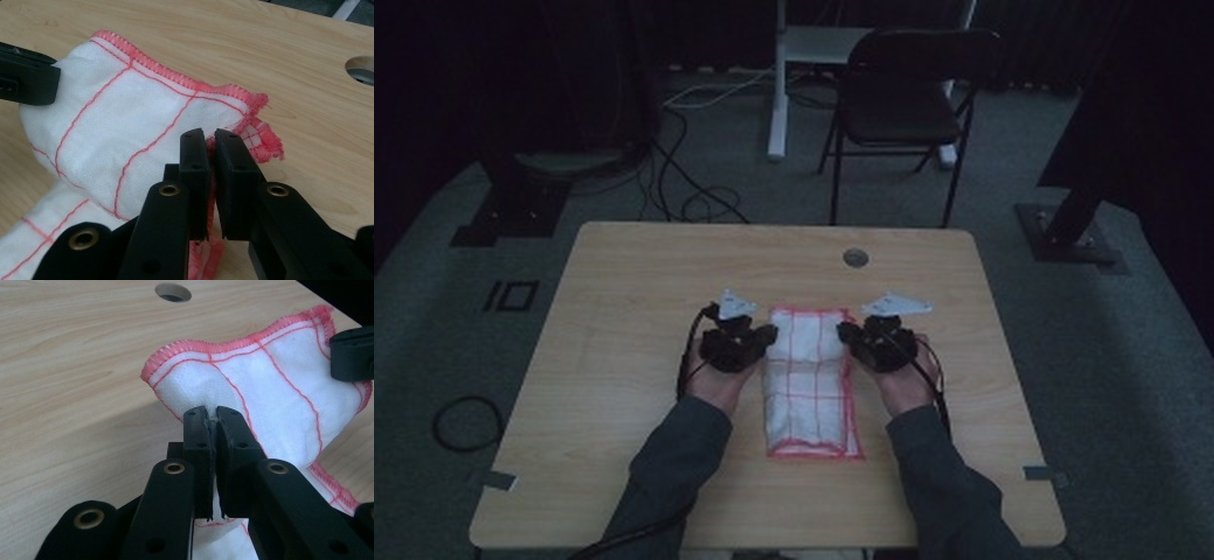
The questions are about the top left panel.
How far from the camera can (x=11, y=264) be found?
0.153 metres

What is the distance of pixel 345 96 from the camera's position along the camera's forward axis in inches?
9.71

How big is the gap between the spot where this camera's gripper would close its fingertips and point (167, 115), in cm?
2.5

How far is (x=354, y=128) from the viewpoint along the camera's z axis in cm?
22.3

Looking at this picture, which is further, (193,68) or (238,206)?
(193,68)

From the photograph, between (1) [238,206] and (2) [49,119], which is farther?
(2) [49,119]

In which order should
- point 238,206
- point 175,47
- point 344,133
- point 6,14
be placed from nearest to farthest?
point 238,206 < point 344,133 < point 175,47 < point 6,14

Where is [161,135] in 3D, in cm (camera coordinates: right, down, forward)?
(-1.1, -0.2, 11.5)

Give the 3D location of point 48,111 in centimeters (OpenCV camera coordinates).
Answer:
(-7.6, -1.6, 13.7)

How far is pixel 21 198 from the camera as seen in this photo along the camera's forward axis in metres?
0.202

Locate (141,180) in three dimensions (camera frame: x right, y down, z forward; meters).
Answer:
(-0.019, 0.017, 0.108)

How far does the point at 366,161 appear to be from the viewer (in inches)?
8.00

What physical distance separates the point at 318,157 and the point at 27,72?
21.3 cm

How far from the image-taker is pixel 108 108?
0.423 feet

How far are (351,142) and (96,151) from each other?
8.03 inches

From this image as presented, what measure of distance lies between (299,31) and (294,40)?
0.069 ft

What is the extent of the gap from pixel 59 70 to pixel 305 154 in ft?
0.621

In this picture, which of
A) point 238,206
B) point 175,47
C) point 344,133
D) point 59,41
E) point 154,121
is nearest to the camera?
point 238,206

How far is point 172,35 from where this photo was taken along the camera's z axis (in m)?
0.329

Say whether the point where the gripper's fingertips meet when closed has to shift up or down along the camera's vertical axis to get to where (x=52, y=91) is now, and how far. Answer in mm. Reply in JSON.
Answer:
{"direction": "up", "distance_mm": 32}

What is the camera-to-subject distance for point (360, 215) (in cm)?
17.8

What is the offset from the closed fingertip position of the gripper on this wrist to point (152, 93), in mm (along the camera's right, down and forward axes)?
(-25, -30, 16)

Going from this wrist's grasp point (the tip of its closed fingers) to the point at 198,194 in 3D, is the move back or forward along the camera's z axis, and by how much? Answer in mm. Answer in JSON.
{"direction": "back", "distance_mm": 37}

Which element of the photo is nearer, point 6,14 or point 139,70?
point 139,70

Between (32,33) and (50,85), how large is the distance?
0.300 m

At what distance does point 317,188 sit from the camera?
0.630ft
